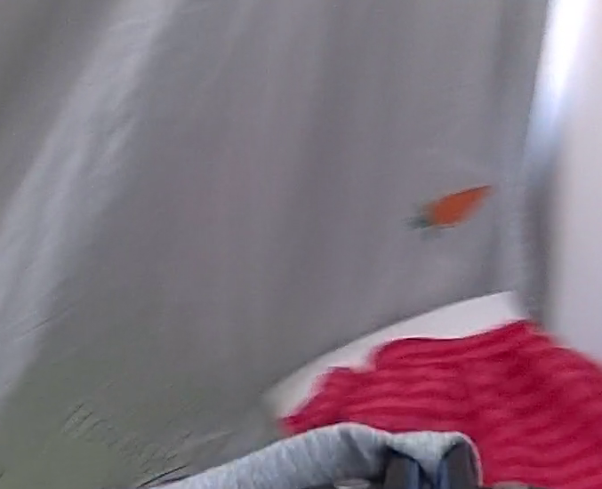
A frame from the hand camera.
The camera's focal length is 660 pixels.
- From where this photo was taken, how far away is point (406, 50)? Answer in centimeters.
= 51.3
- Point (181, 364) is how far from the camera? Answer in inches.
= 21.1
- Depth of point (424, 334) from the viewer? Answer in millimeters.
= 519
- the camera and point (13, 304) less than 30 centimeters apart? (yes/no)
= No.
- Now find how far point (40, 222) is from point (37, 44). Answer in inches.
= 4.9
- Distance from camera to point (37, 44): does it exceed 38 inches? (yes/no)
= No.
